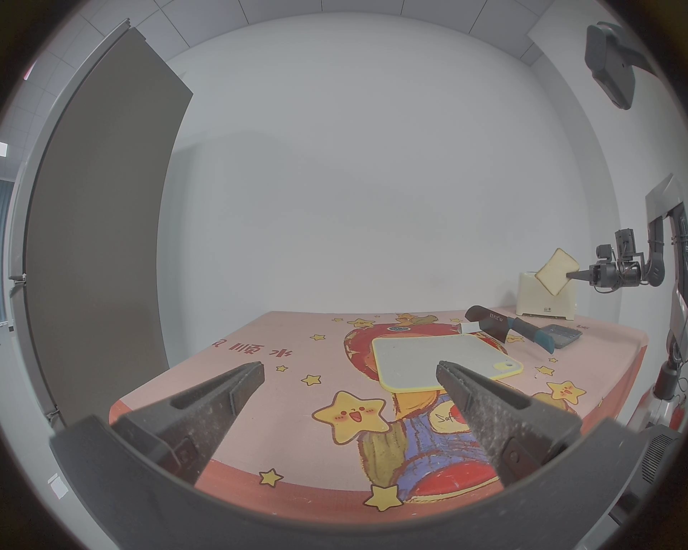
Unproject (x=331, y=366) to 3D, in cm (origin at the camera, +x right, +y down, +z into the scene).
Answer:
(-2.0, 15.9, 30.0)

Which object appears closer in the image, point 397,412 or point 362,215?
point 397,412

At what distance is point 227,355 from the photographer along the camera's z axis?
1.013ft

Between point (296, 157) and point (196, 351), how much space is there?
0.953m

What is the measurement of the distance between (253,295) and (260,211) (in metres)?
0.325

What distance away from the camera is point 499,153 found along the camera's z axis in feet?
2.092

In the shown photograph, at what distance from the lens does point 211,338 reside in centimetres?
67.4

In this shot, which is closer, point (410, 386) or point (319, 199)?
point (410, 386)

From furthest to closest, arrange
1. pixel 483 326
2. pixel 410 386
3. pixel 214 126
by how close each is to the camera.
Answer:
pixel 214 126, pixel 483 326, pixel 410 386

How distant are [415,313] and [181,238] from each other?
1040 millimetres

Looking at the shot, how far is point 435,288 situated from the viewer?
2.202 feet

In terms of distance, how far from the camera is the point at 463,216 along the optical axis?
667 millimetres

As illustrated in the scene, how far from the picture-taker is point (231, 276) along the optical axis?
671 millimetres

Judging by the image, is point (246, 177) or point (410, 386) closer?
point (410, 386)

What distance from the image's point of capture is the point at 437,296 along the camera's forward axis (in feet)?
2.203

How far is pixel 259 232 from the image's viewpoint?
66.8cm

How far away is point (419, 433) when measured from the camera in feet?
0.483

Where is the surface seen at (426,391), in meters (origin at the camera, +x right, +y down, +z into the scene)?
(0.114, 0.162, 0.218)

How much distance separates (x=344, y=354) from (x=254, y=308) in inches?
18.61

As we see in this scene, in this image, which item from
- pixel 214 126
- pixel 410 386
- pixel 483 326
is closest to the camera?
pixel 410 386

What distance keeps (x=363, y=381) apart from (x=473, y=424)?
223 mm

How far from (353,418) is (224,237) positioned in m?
0.758

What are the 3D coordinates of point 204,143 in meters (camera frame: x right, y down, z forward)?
(-0.677, -0.641, 0.661)
